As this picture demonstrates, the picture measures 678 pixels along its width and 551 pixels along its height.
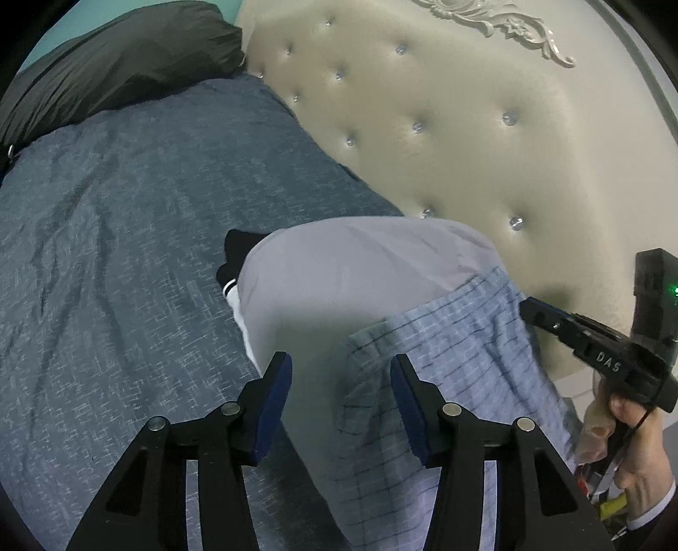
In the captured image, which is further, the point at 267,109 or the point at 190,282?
the point at 267,109

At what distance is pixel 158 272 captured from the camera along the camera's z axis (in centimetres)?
23.7

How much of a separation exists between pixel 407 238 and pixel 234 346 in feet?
0.613

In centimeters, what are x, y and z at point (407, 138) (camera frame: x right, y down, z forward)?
(10.2, -22.5, 33.7)

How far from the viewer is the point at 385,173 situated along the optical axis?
39.3cm

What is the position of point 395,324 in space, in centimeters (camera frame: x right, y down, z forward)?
(3.5, 2.3, 16.2)

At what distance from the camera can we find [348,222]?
21.4 centimetres

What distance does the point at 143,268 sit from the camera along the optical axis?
0.757 feet

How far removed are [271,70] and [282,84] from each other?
0.241ft

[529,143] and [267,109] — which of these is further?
[267,109]

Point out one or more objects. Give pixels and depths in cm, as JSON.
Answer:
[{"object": "bed", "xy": [127, 254], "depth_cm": 22.9}, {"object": "padded cream headboard", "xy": [487, 148], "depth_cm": 26.2}, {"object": "folded grey garment", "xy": [360, 275], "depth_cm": 18.5}, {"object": "blue checked shorts", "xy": [449, 373], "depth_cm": 15.2}]

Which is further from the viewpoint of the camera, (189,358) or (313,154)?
(313,154)

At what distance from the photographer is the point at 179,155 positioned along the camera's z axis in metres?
0.328

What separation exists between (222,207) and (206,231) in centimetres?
4.5

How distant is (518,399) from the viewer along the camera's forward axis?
0.153m

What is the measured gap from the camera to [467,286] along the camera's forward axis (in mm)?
196

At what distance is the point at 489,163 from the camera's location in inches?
10.62

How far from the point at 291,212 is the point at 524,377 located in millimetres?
330
